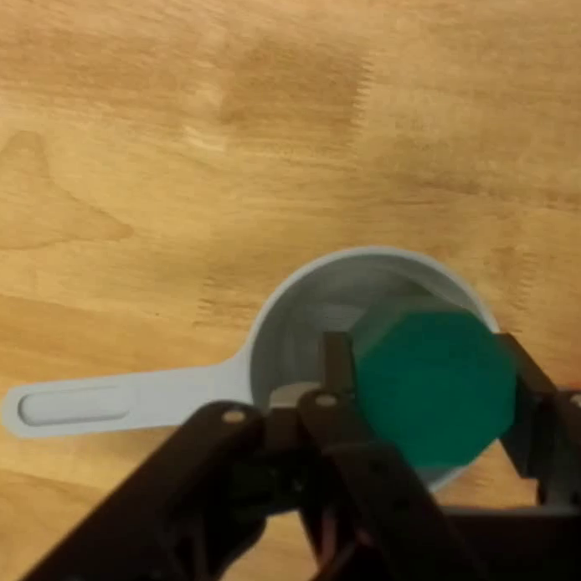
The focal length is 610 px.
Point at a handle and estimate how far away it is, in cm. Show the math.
Location: (131, 401)
Edges: (1, 417), (247, 385)
Apparent span = √((247 − 1)² + (417 − 385)²) = 248 px
True span ≈ 8.7 cm
Depth = focal length × true span / apparent span = 610 × 8.7 / 248 = 21.4 cm
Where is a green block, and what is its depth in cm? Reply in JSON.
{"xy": [437, 376], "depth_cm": 14.3}
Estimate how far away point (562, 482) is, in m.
0.110
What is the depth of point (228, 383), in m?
0.202
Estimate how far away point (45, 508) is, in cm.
27.0
